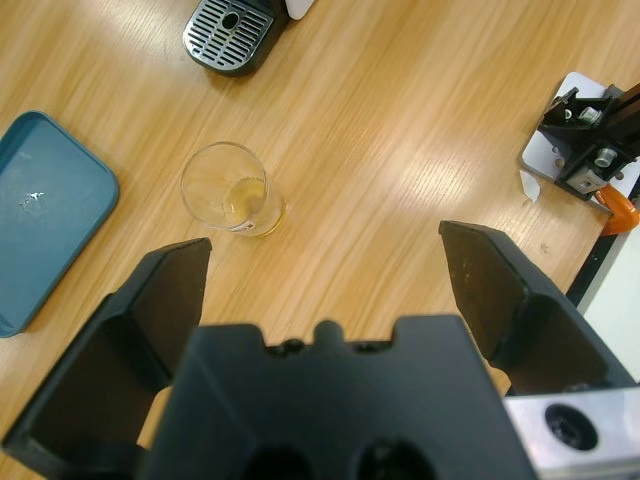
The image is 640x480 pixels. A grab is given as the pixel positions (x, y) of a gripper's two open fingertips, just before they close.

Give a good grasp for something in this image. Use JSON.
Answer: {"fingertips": [[229, 241], [277, 172]]}

